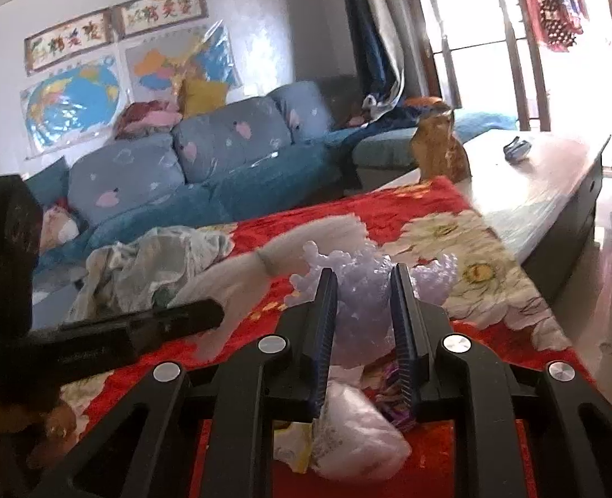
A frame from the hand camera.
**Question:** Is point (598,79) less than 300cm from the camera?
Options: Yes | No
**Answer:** Yes

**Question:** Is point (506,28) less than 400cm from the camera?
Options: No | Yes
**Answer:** Yes

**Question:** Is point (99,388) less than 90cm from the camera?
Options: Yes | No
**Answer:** Yes

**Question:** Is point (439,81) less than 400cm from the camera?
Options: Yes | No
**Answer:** Yes

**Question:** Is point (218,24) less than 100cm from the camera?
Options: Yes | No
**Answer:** No

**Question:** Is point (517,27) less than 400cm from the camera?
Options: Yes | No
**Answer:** Yes

